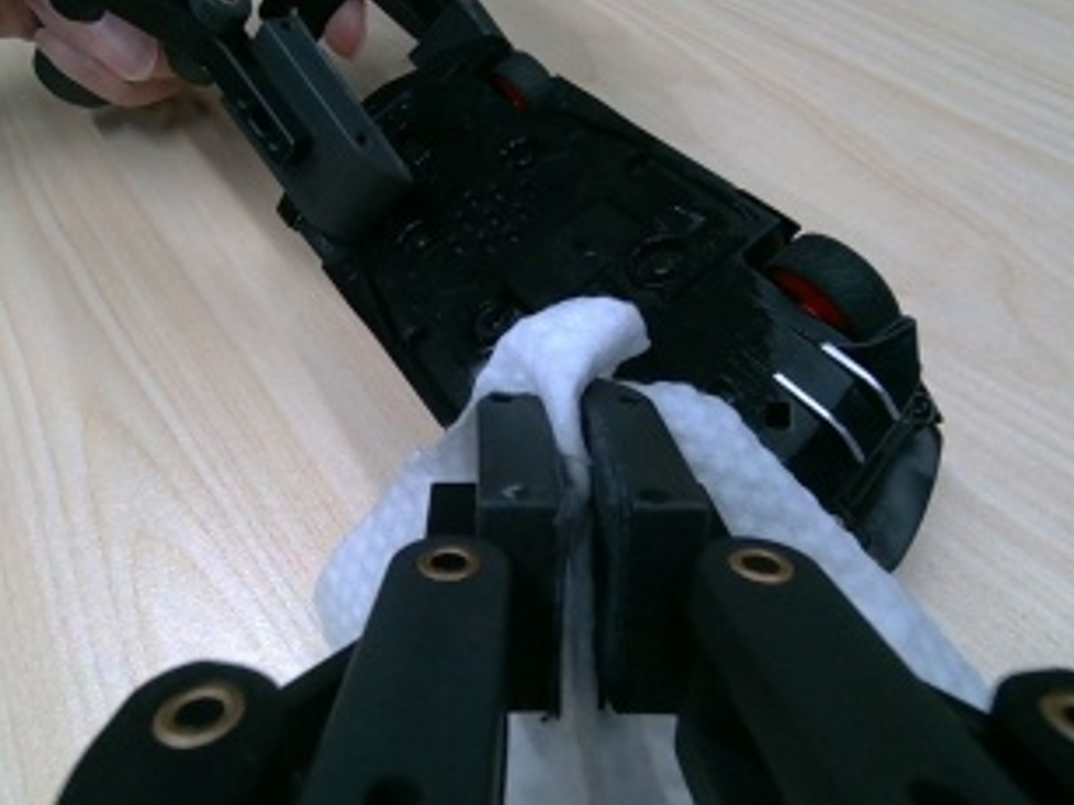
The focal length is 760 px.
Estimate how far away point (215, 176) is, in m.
0.226
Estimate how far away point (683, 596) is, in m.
0.071
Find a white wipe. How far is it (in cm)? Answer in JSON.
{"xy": [592, 757], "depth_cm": 8.3}
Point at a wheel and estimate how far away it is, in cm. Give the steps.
Pixel: (820, 271)
Opposite edges: (791, 242), (880, 331)
Span in pixels = √((880 − 791)² + (331 − 242)²) = 126 px
Real span ≈ 1.8 cm
Distance from the camera = focal length × real span ÷ span in pixels = 760 × 1.8 ÷ 126 = 10.9 cm
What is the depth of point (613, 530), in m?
0.072
